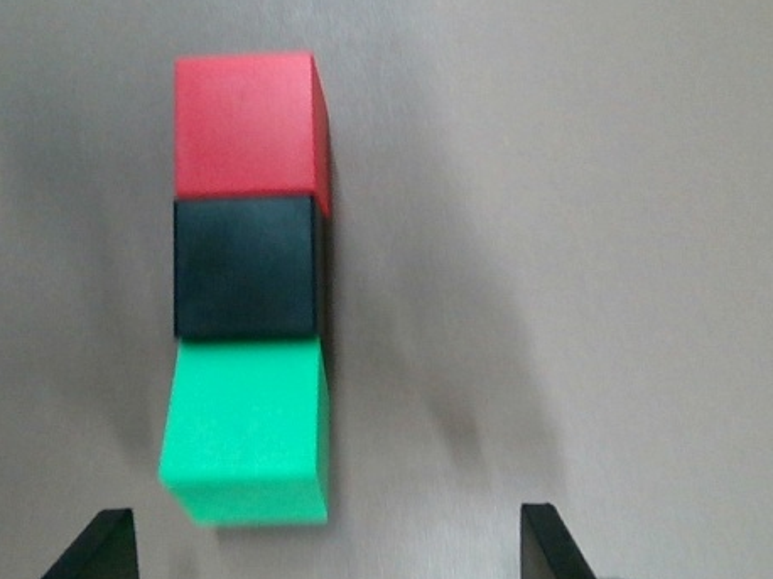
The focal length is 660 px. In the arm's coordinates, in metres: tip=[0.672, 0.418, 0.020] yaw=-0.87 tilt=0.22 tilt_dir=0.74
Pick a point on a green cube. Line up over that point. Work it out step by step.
Green cube: at (245, 453)
Going straight down, the gripper lands at: (328, 517)
Gap right in the image ≈ -0.016 m
Gap up in the image ≈ 0.020 m
Image right, in the arm's axes = (cos(yaw), sin(yaw)) = (cos(-0.87), sin(-0.87)) = (0.645, -0.764)
Image up, in the arm's axes = (-sin(yaw), cos(yaw)) = (0.764, 0.645)
Move = gap right · image right + gap up · image up = -0.016 · (0.645, -0.764) + 0.020 · (0.764, 0.645) = (0.005, 0.025) m
New position = tip + move = (0.672, 0.418) + (0.005, 0.025) = (0.677, 0.443) m
Length of the move = √(0.005² + 0.025²) = 0.025 m
Lined up before moving (within 0.02 m)? 0.025 ≥ 0.02, so no
